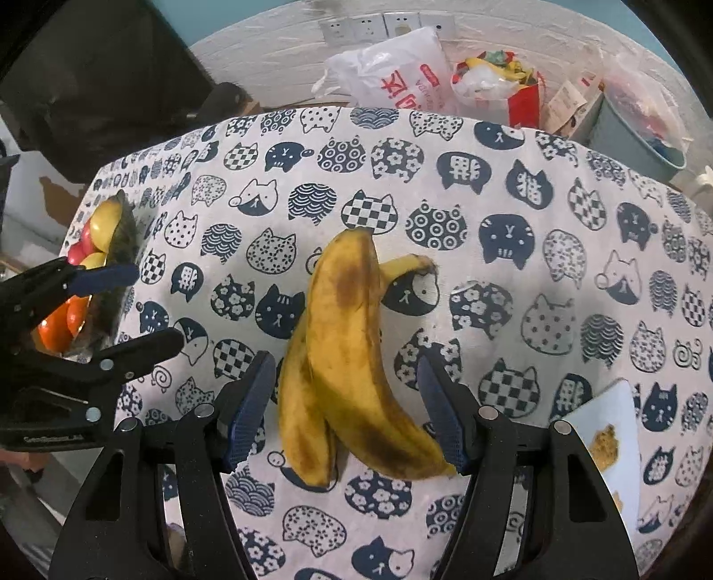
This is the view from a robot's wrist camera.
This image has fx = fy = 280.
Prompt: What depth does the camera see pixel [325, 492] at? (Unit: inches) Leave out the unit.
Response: 5.4

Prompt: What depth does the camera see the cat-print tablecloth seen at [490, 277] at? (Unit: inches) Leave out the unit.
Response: 6.0

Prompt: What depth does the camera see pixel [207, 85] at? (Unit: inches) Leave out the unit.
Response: 27.8

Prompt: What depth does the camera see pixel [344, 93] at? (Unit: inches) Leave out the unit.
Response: 21.3

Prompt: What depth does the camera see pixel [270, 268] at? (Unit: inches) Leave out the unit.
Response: 7.8

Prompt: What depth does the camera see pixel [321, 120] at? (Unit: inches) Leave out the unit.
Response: 8.3

